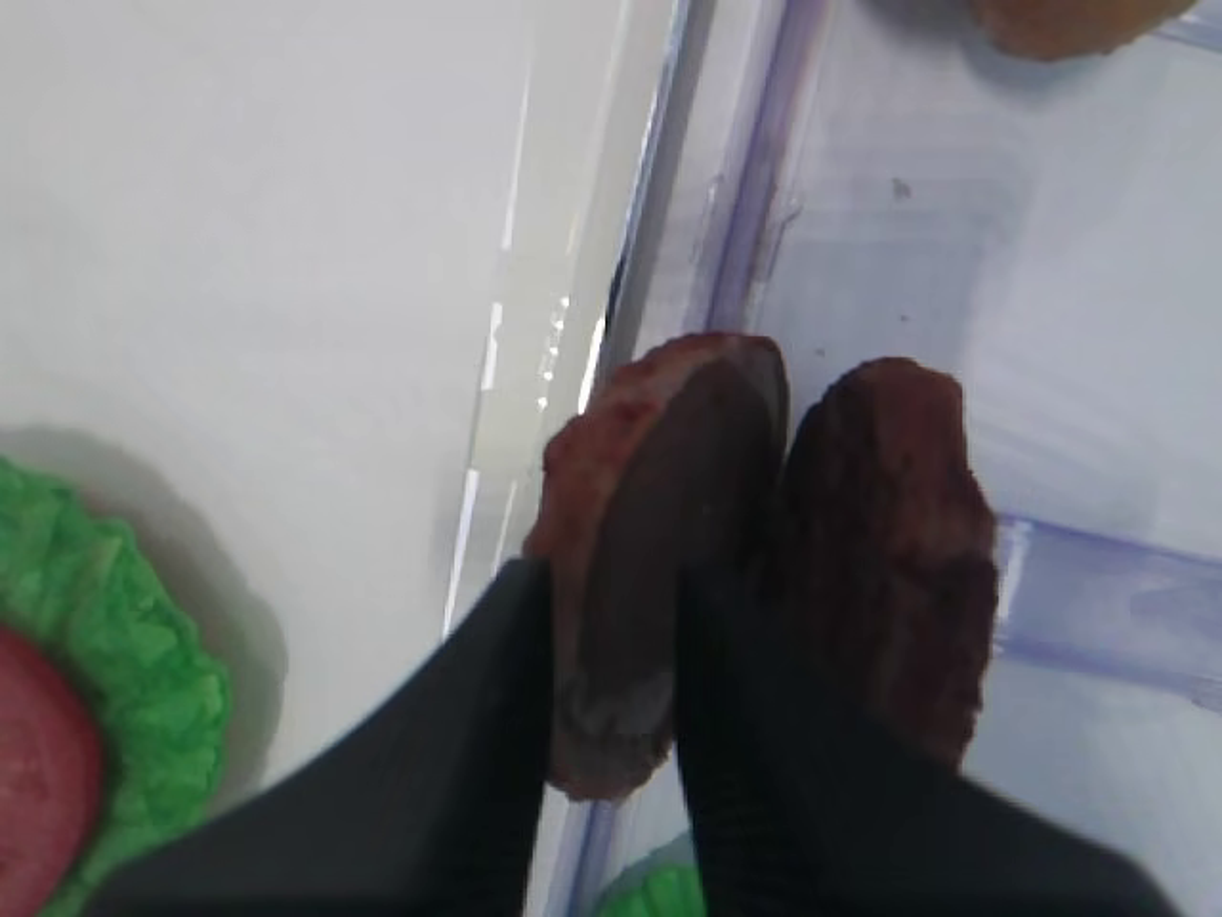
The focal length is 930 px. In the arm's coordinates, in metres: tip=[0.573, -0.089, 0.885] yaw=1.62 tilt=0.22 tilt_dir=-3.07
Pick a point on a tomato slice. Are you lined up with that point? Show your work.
Tomato slice: at (48, 736)
Spot straight below the gripper: (613, 594)
Offset right in the picture ≈ -0.116 m
Offset up in the picture ≈ -0.049 m
Picture right, in the arm's axes = (cos(yaw), sin(yaw)) = (cos(1.62), sin(1.62)) = (-0.049, 0.999)
Picture up, in the arm's axes = (-sin(yaw), cos(yaw)) = (-0.999, -0.049)
Move = offset right × picture right + offset up × picture up = -0.116 × (-0.049, 0.999) + (-0.049) × (-0.999, -0.049) = (0.055, -0.113) m
Target = tip + move = (0.573, -0.089) + (0.055, -0.113) = (0.628, -0.202) m
Distance to move = √(0.055² + (-0.113)²) = 0.126 m
Lined up (within 0.02 m)? 0.126 ≥ 0.02, so no
